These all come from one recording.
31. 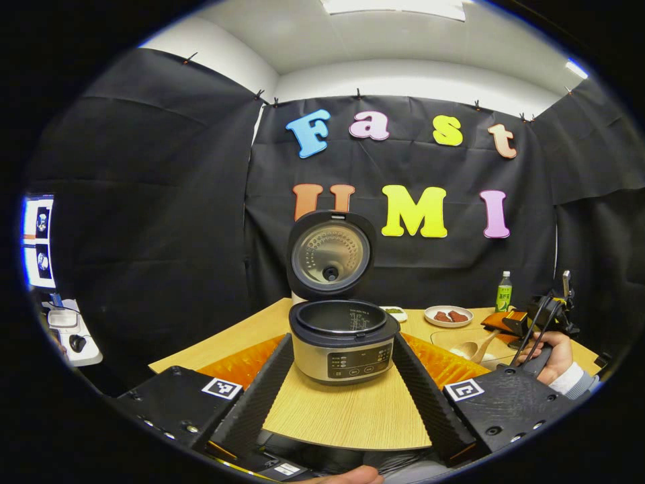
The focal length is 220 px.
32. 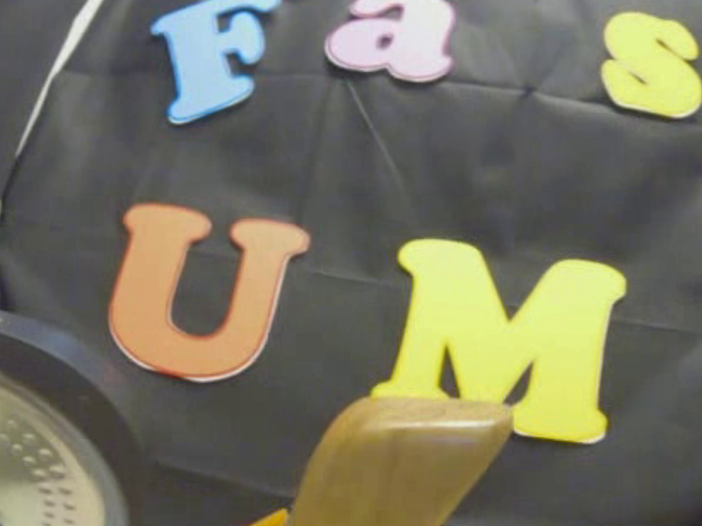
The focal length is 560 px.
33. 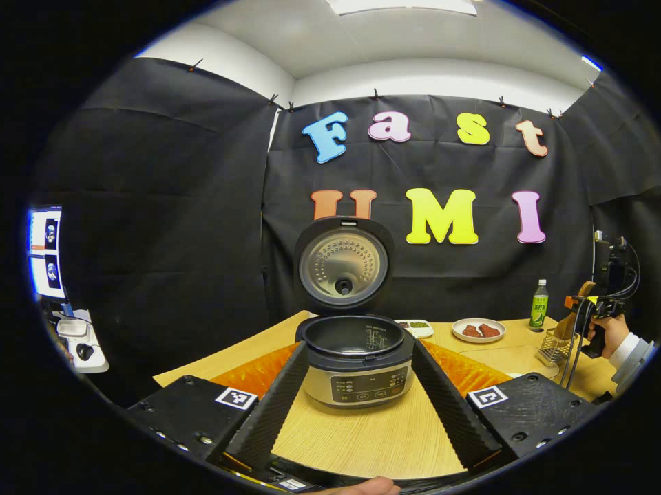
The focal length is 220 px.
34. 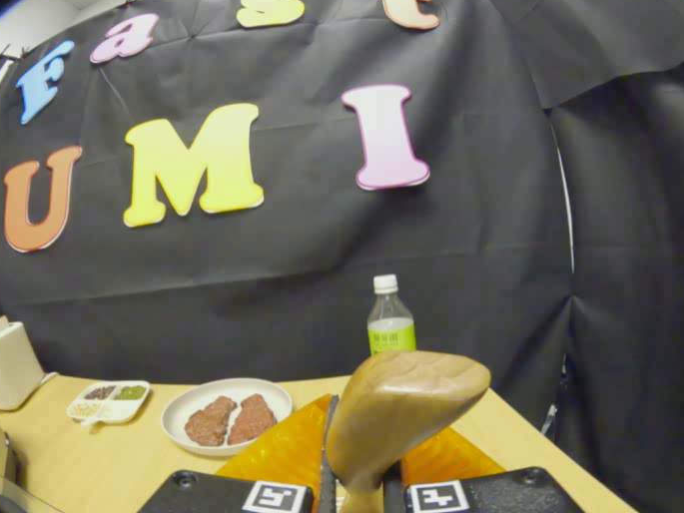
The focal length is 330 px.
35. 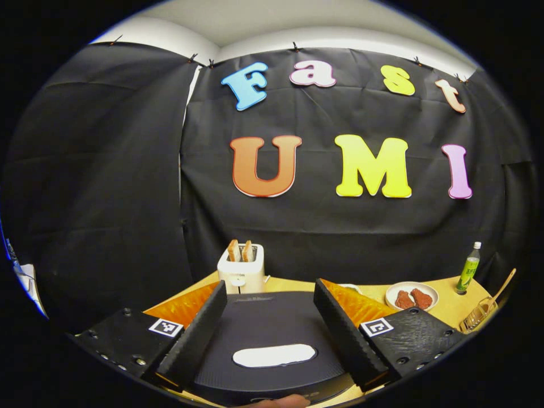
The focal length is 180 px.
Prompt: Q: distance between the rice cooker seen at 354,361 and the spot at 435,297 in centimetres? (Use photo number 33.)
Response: approx. 68.9 cm

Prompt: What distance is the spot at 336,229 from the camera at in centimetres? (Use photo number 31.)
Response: approx. 49.0 cm

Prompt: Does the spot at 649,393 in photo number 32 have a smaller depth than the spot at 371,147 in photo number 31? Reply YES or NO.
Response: YES

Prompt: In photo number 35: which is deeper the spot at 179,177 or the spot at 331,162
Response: the spot at 179,177

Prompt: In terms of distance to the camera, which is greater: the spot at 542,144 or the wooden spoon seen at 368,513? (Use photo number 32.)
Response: the spot at 542,144

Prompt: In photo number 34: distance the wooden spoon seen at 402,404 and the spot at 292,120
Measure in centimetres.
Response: approx. 75.6 cm

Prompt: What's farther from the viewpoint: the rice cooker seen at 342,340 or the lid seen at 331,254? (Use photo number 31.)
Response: the lid

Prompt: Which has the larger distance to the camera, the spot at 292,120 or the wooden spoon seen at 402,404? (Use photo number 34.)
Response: the spot at 292,120

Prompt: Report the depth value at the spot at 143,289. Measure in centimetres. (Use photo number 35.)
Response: approx. 58.6 cm

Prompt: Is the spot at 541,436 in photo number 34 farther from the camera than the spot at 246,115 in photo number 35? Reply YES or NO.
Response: NO

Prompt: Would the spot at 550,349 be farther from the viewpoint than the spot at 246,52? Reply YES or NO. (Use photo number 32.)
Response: NO

